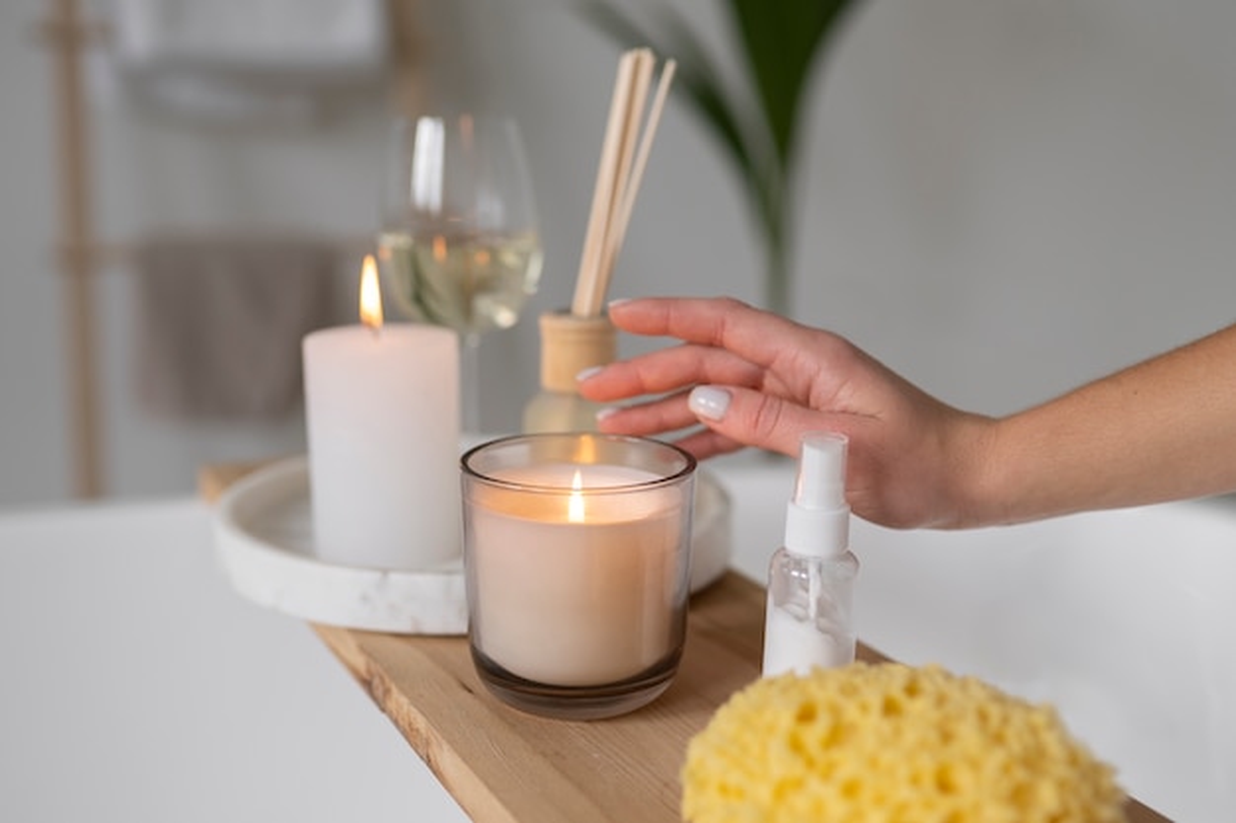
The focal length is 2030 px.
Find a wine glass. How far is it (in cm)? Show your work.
Pixel: (461, 229)
Edge pixels: (453, 119), (472, 431)
Span in the image = sqrt((472 - 453)^2 + (431 - 119)^2) = 313 px
Actual span ≈ 15.7 cm
Depth = focal length * actual span / span in the image = 2030 * 15.7 / 313 = 101.8 cm
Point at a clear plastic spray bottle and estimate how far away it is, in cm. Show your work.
Pixel: (812, 567)
Edge pixels: (802, 673), (826, 433)
Span in the image = sqrt((826 - 802)^2 + (673 - 433)^2) = 241 px
Actual span ≈ 8.5 cm
Depth = focal length * actual span / span in the image = 2030 * 8.5 / 241 = 71.6 cm
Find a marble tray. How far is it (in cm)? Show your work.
Pixel: (380, 595)
Edge pixels: (218, 555), (727, 563)
Span in the image = sqrt((727 - 218)^2 + (563 - 555)^2) = 509 px
Actual span ≈ 21.5 cm
Depth = focal length * actual span / span in the image = 2030 * 21.5 / 509 = 85.7 cm
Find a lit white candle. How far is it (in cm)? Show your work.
Pixel: (384, 439)
Edge pixels: (368, 257), (391, 565)
Span in the image = sqrt((391 - 368)^2 + (565 - 257)^2) = 309 px
Actual span ≈ 13.0 cm
Depth = focal length * actual span / span in the image = 2030 * 13.0 / 309 = 85.4 cm
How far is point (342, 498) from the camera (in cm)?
85.6
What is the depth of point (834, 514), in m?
0.70
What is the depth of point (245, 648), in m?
0.90
